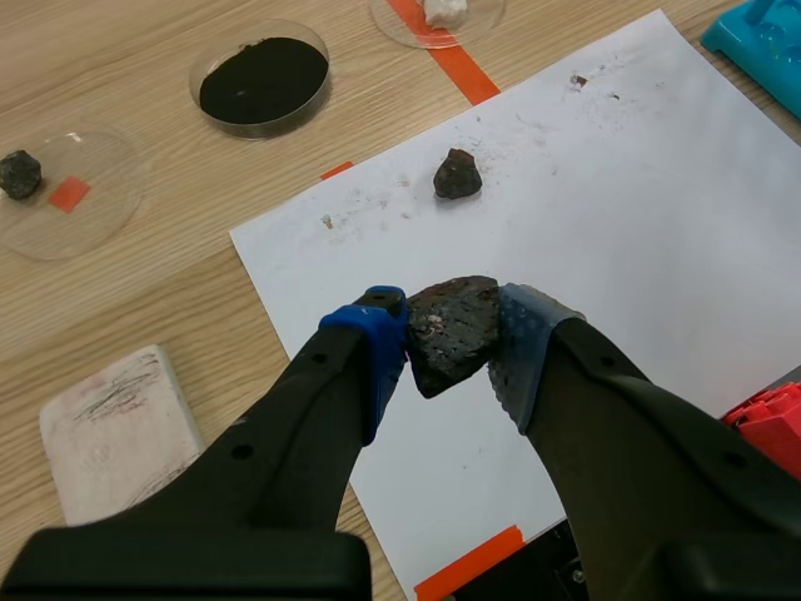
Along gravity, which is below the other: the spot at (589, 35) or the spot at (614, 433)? The spot at (589, 35)
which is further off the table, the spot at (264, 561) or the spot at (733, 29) The spot at (264, 561)
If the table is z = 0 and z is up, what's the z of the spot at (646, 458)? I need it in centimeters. Roughly 14.1 cm
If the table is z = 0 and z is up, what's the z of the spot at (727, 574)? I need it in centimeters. Roughly 17.3 cm
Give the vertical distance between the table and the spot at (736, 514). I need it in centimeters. Roughly 15.6 cm
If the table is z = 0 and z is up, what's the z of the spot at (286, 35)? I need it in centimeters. Roughly 0.0 cm
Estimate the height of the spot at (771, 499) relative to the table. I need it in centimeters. Roughly 15.6 cm
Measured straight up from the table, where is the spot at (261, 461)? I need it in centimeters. Roughly 15.0 cm
